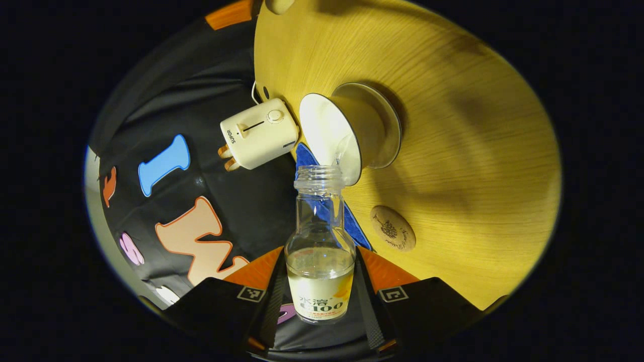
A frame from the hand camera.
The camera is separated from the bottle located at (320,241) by 10.0cm.
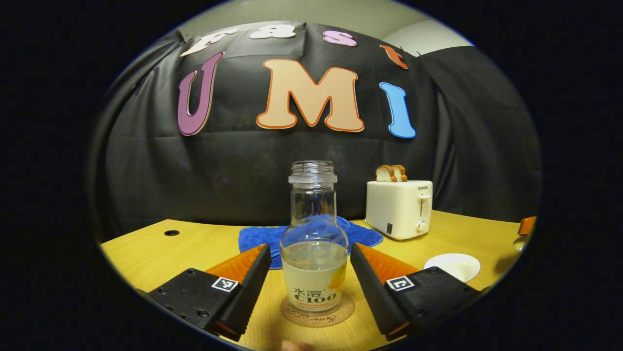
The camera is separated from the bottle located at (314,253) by 10.4cm.
